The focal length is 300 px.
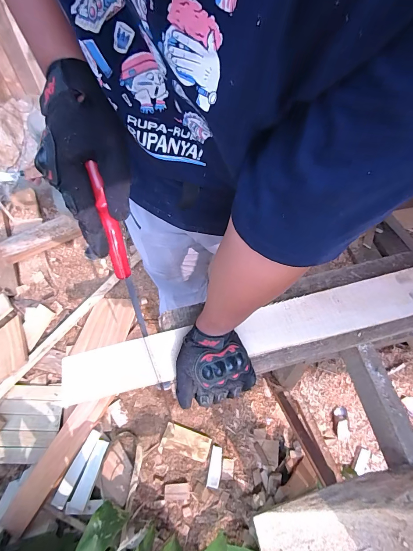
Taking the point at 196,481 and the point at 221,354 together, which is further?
the point at 196,481

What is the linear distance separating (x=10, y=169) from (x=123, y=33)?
69.19 inches

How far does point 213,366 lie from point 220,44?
0.409 metres

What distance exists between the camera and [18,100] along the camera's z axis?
64.45 inches

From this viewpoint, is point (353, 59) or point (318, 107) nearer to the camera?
point (353, 59)

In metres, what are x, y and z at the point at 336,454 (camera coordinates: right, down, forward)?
(0.506, 0.693, 1.152)

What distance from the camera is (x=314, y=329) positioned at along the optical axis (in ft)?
1.780

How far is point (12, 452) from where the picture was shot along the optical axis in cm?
109.2

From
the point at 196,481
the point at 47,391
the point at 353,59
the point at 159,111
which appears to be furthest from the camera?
the point at 47,391

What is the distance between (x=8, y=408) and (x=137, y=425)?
20.17 inches

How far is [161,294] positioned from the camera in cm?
102.0

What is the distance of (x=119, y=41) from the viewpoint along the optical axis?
237 mm

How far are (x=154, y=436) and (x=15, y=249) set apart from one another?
101.4 cm

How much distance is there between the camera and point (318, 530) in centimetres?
42.1

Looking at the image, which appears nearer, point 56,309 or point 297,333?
point 297,333

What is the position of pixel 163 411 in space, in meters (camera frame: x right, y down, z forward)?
(-0.159, 0.502, 1.097)

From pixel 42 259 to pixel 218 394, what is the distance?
4.167 ft

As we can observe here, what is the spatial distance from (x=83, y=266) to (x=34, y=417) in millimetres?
653

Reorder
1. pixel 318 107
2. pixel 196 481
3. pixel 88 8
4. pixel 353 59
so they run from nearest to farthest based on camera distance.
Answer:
pixel 353 59 → pixel 318 107 → pixel 88 8 → pixel 196 481

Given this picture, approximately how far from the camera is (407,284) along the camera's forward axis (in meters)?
0.572

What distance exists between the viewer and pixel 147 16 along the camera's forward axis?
18.2cm

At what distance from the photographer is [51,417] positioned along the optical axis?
111.0 centimetres

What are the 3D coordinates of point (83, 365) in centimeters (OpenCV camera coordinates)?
(-21.7, 15.9, 52.4)
